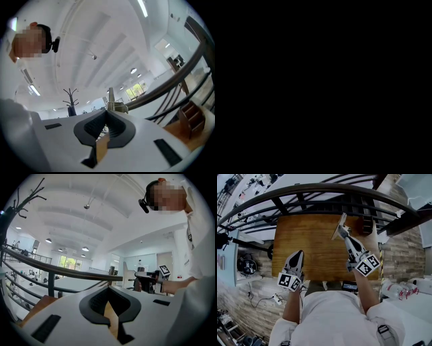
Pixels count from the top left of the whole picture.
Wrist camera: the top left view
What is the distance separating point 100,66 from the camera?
3742mm

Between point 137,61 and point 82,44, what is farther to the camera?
point 137,61

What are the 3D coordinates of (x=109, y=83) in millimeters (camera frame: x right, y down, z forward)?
(286, -268, 6217)

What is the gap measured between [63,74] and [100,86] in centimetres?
406.9

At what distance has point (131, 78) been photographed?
21.582ft

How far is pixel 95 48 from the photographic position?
2.358 meters

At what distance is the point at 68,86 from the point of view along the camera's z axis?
146.01 inches

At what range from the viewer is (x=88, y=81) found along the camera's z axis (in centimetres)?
459.0

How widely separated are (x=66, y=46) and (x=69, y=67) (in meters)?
1.281

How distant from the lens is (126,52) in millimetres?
3378

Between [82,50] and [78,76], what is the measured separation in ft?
6.549

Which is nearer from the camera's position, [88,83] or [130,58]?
[130,58]

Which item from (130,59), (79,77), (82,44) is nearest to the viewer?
(82,44)

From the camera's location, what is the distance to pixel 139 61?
4.546m

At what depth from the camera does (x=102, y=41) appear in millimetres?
2177

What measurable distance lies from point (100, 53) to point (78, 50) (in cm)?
128.1

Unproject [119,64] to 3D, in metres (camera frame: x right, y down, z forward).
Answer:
(1.111, -1.882, 4.291)
